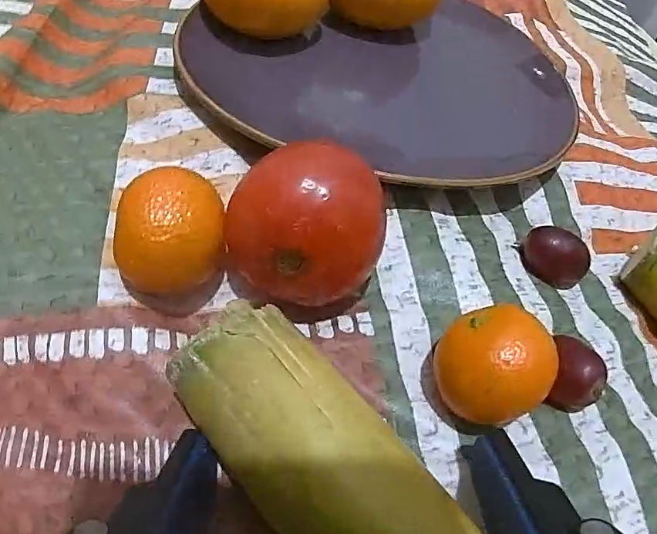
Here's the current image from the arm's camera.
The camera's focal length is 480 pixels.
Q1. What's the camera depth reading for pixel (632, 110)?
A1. 10.7 inches

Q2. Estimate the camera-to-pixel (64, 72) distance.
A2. 7.6 inches

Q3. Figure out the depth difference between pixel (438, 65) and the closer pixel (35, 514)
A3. 5.3 inches

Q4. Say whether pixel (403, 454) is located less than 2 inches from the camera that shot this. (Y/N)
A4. N

